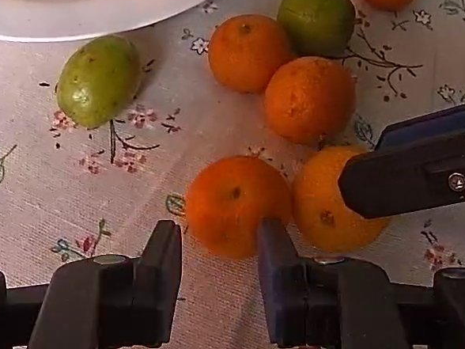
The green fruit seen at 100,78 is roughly 3.6 centimeters across.
